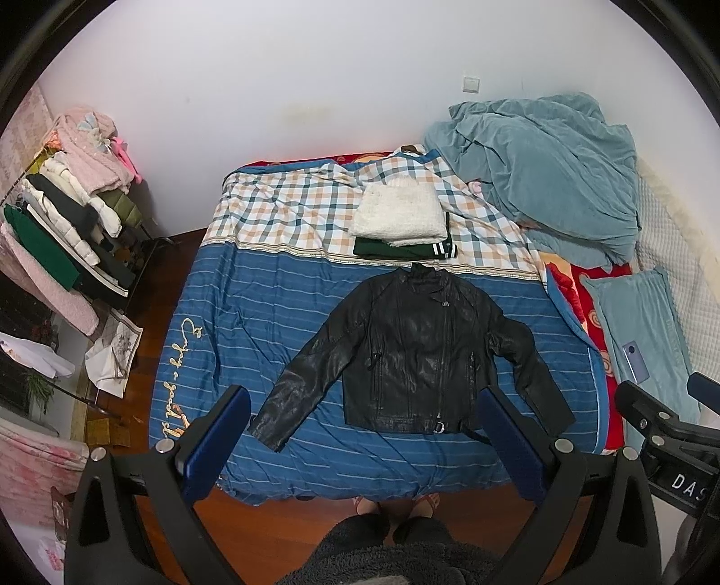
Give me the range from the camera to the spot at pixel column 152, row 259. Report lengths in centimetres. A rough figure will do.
158 centimetres
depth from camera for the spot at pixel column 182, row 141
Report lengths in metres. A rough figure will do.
1.01 metres
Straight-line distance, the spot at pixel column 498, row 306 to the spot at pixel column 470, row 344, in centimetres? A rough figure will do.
16 centimetres
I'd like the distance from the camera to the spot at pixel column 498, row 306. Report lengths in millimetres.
705 millimetres
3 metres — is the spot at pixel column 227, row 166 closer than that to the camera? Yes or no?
Yes
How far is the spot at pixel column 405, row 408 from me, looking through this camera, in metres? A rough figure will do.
0.55 metres
